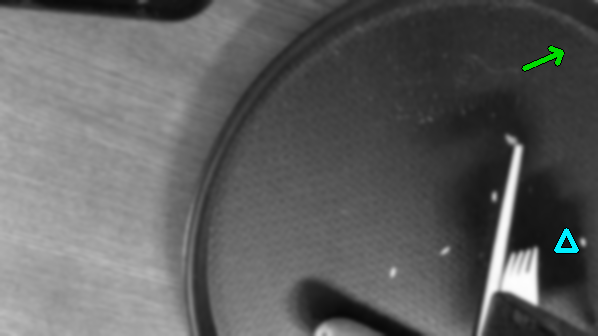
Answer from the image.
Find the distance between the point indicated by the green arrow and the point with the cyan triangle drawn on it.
5.0 inches
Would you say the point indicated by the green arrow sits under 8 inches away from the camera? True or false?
false
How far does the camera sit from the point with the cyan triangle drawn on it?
15.0 inches
